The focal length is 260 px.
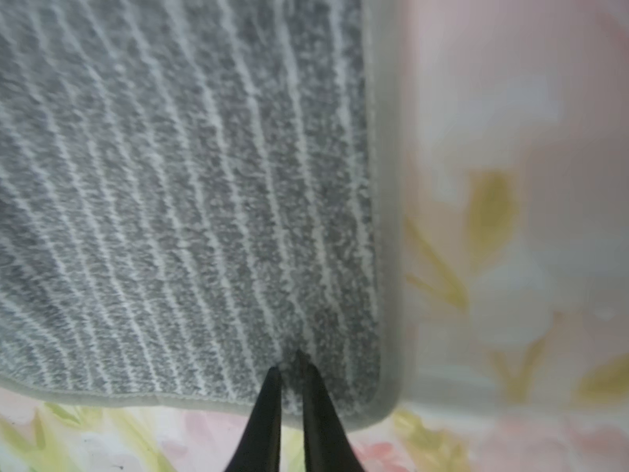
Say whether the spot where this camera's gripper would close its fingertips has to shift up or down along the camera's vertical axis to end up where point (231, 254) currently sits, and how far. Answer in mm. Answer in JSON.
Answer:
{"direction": "up", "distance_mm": 43}

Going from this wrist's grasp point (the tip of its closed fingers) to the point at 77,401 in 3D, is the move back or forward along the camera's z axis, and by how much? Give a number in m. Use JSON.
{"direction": "forward", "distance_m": 0.037}

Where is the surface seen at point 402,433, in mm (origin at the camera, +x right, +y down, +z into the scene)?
(33, 71, 106)

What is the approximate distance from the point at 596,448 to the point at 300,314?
0.101 metres

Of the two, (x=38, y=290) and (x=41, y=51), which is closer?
(x=41, y=51)

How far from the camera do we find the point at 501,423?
97 millimetres

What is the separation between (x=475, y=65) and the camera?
6.5 centimetres

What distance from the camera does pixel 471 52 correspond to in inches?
2.51

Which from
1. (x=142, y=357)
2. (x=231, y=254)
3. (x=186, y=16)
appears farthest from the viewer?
(x=142, y=357)

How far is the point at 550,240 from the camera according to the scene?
0.246ft

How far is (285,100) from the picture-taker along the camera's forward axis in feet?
0.223

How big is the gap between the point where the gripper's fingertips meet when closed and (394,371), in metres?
0.036

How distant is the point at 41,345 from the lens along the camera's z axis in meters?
0.108

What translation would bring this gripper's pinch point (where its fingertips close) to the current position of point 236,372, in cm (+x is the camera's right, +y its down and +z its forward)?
(-2.4, 0.3, 1.2)

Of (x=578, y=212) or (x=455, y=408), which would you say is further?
(x=455, y=408)

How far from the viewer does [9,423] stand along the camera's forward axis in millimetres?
157

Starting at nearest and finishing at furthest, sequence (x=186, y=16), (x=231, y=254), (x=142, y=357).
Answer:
(x=186, y=16) → (x=231, y=254) → (x=142, y=357)

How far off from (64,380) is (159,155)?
13.1cm

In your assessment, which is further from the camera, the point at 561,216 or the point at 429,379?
the point at 429,379

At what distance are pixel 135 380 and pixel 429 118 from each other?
152 millimetres

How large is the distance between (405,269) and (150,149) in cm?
8.3

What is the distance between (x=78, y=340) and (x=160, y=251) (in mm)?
67

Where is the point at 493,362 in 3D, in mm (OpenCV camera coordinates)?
(56, 37, 90)

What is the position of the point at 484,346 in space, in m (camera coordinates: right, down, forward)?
(0.052, 0.032, 0.089)

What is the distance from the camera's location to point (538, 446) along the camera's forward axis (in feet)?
0.319

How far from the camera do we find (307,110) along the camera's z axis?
0.069m
